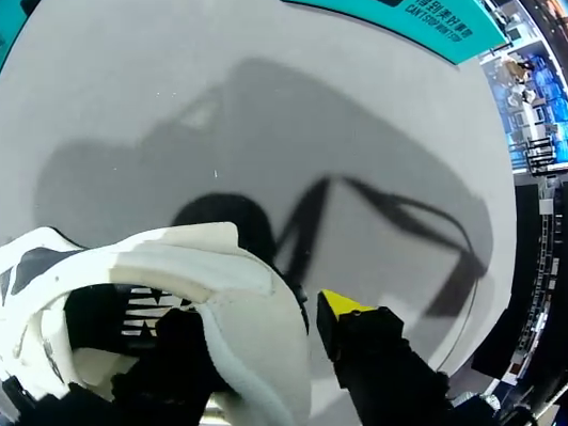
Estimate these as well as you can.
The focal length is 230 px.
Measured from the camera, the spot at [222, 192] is 15 cm away.
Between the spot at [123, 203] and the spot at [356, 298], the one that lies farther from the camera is the spot at [356, 298].
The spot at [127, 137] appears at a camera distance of 13 cm.
